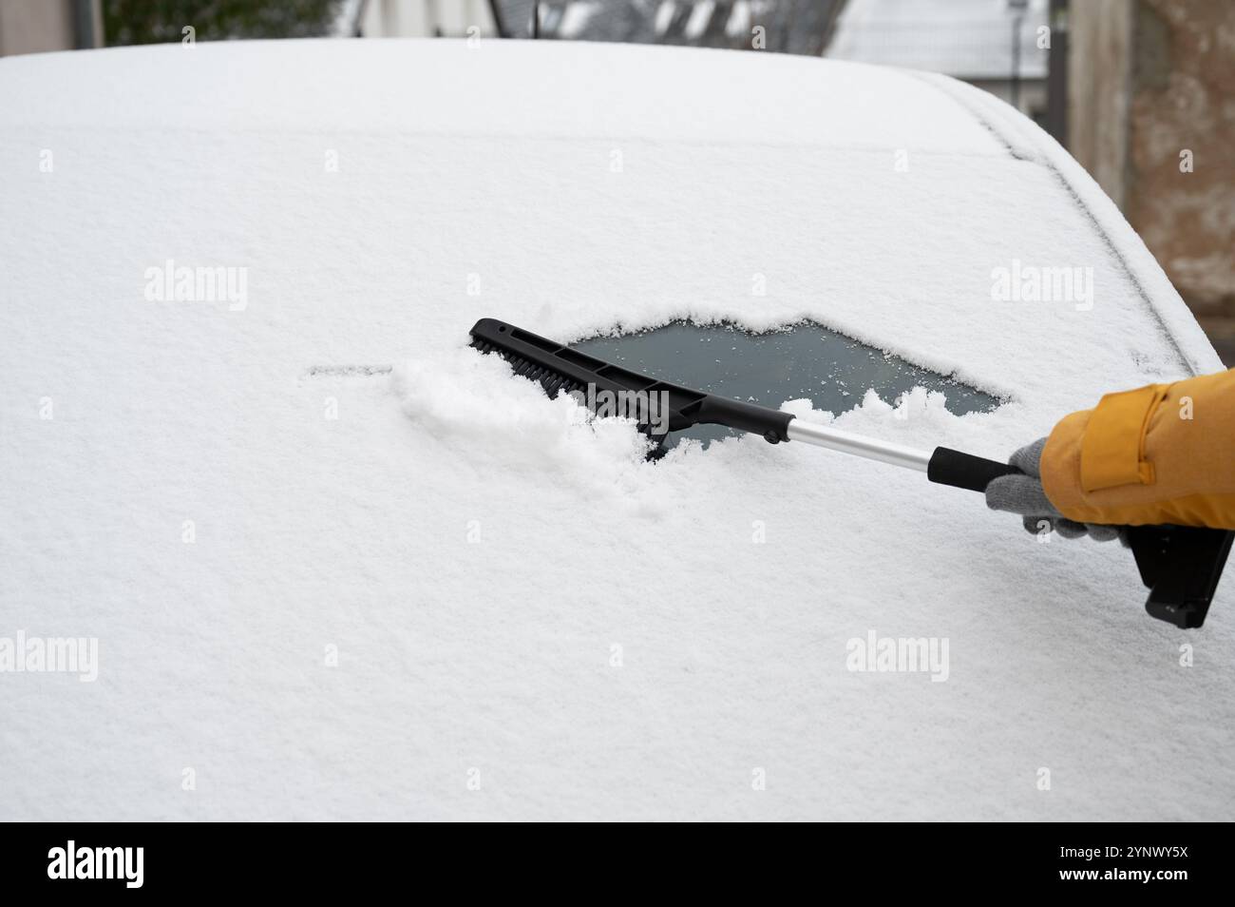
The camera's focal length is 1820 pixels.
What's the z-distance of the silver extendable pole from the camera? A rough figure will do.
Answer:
around 137 cm
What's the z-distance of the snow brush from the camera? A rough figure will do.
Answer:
around 141 cm
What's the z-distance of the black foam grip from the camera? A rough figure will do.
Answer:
around 135 cm
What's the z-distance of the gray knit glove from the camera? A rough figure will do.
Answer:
around 132 cm
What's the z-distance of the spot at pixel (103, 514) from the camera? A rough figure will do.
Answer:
around 129 cm
